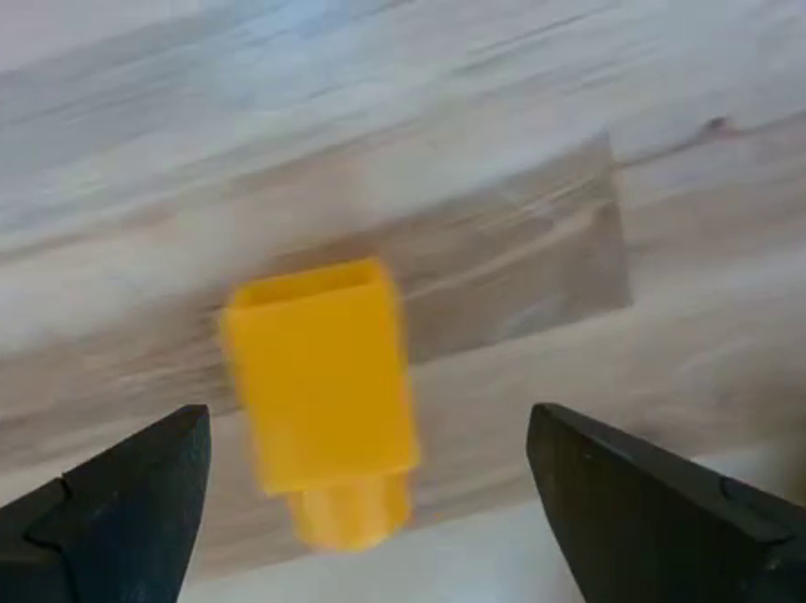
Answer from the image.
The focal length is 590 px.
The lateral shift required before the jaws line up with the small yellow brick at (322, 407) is 1.1 centimetres left.
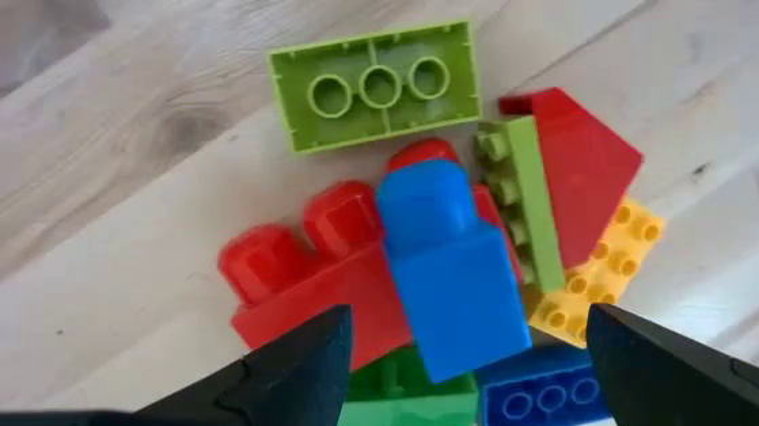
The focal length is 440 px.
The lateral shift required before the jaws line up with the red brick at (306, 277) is 5.4 centimetres left.
